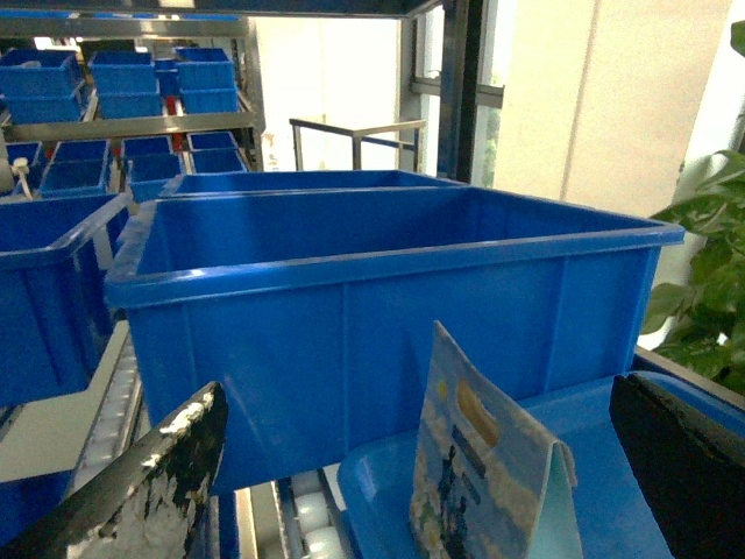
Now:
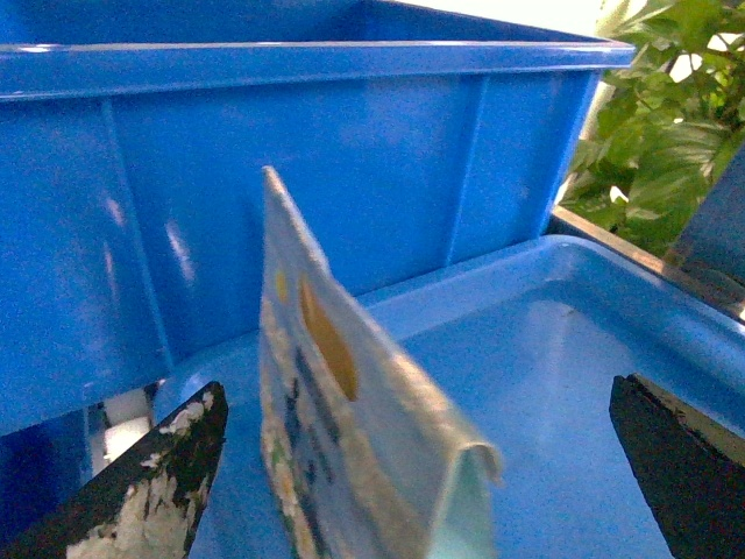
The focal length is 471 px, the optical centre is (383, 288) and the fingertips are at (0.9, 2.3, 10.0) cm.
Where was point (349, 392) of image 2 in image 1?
[491, 441]
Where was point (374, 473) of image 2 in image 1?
[508, 483]
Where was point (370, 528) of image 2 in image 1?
[506, 517]
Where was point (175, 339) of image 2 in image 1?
[351, 432]
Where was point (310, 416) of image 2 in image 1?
[462, 467]
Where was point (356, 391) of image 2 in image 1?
[497, 439]
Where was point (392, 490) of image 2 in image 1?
[520, 487]
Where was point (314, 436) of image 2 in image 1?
[466, 478]
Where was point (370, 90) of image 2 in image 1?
[487, 270]
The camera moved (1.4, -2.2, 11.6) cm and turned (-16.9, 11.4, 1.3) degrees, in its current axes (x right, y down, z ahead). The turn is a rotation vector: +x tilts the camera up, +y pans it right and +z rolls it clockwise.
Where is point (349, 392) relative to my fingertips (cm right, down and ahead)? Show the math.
In image 1: (491, 441)
Lens distortion: small
Without the rotation = (491, 441) rotated by (16.9, -11.4, -1.3) degrees = (394, 293)
Parallax in y = 293 - 392 = -99 px
Pixels from centre = 293 - 288 = 5 px
Depth = (focal length × move down - pixels from centre × move ahead) / parallax = (471 × (-2.2) - 5 × 11.6) / (-99) = (-1036.2 - 58) / (-99) = -1094.2 / (-99) = 11.1 cm
Right of the camera = (x - centre x) × depth / focal length = (349 - 383) × 11.1 / 471 = -0.8 cm
Down from the camera = (y - centre y) × depth / focal length = (392 - 288) × 11.1 / 471 = 2.5 cm
Offset = (right, down, depth) - fingertips = (-0.8, 2.5, 11.1) - (0.9, 2.3, 10.0) = (-1.7, 0.2, 1.1) cm
Between the fingers? maybe
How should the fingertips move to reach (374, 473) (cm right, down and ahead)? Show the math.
In image 1: (508, 483)
Lens distortion: small
Without the rotation = (508, 483) rotated by (16.9, -11.4, -1.3) degrees = (408, 329)
Parallax in y = 329 - 473 = -144 px
Pixels from centre = 329 - 288 = 41 px
Depth = (focal length × move down - pixels from centre × move ahead) / parallax = (471 × (-2.2) - 41 × 11.6) / (-144) = (-1036.2 - 475.6) / (-144) = -1511.8 / (-144) = 10.5 cm
Right of the camera = (x - centre x) × depth / focal length = (374 - 383) × 10.5 / 471 = -0.2 cm
Down from the camera = (y - centre y) × depth / focal length = (473 - 288) × 10.5 / 471 = 4.1 cm
Offset = (right, down, depth) - fingertips = (-0.2, 4.1, 10.5) - (0.9, 2.3, 10.0) = (-1.1, 1.8, 0.5) cm
Between the fingers? no
